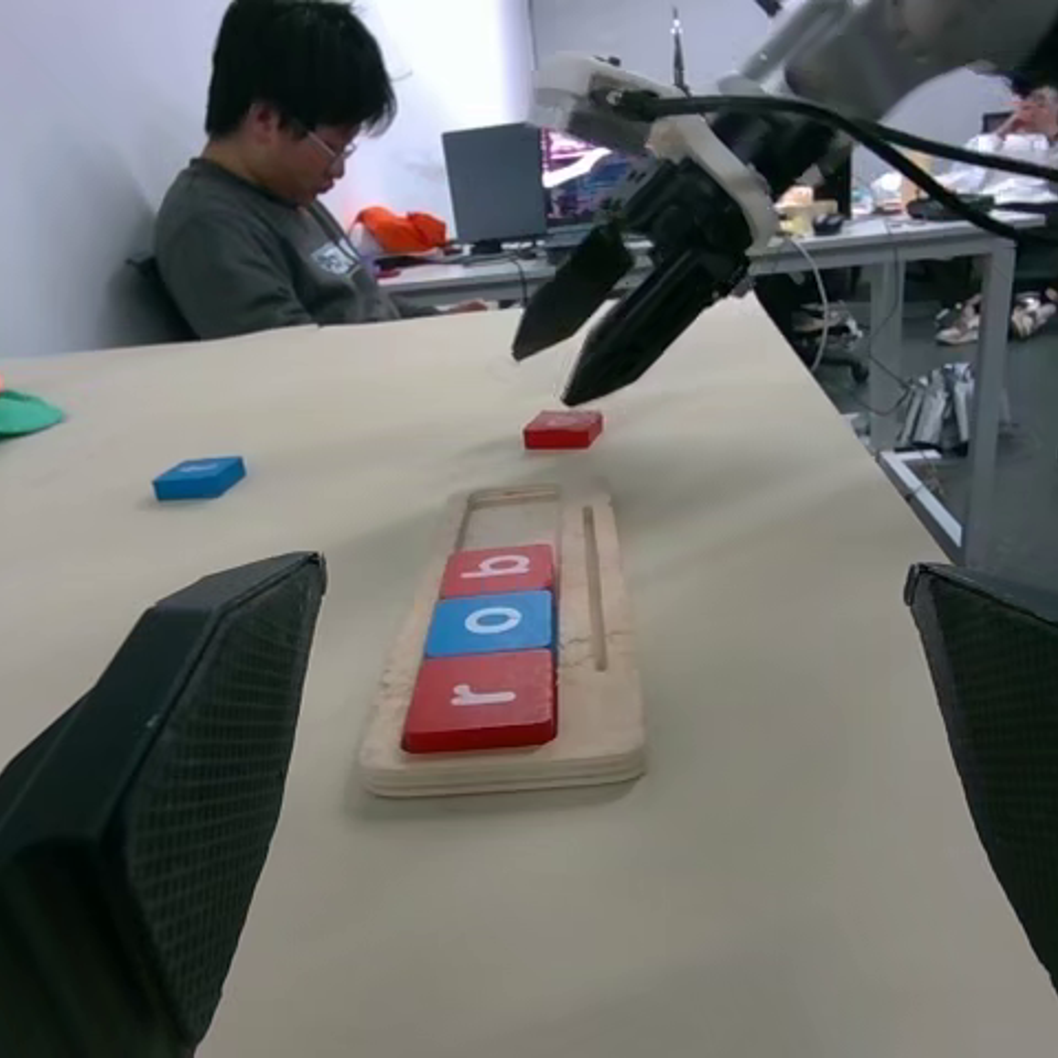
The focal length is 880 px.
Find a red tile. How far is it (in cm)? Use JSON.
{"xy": [479, 699], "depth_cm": 18.1}
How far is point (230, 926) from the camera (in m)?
0.073
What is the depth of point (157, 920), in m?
0.061
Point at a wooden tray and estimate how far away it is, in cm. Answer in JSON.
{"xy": [596, 748], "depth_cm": 17.0}
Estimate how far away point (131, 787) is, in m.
0.059
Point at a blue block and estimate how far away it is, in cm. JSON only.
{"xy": [199, 479], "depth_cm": 36.8}
